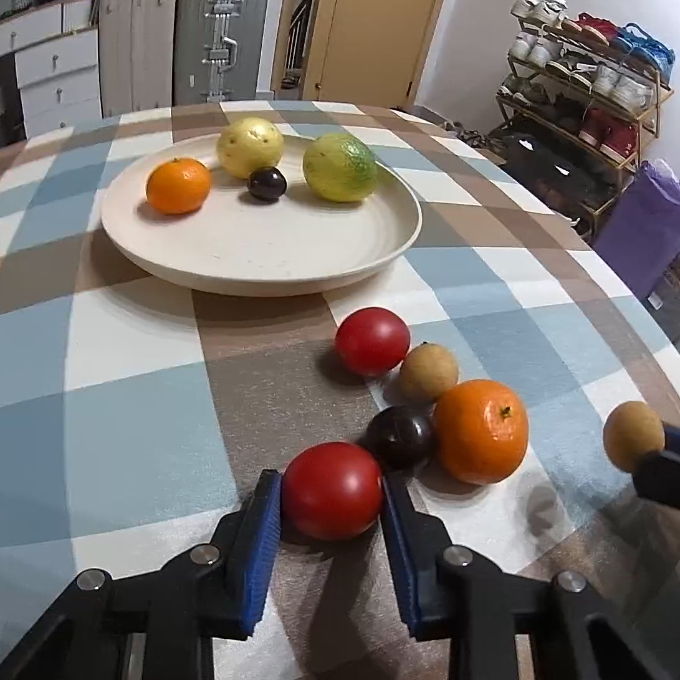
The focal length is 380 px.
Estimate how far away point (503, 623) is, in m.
0.06
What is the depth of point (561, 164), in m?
0.81
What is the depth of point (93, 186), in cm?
23.8
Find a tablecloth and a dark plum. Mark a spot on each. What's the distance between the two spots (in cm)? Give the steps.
Tablecloth: pixel (31, 391), depth ~ 13.4 cm
Dark plum: pixel (400, 437), depth ~ 13.2 cm
Offset in the image plane ~ 16.0 cm
Depth offset = 13.4 - 13.2 = 0.2 cm
Distance = sqrt(offset in the image plane**2 + depth offset**2) = sqrt(16.0**2 + 0.2**2) = 16.0 cm
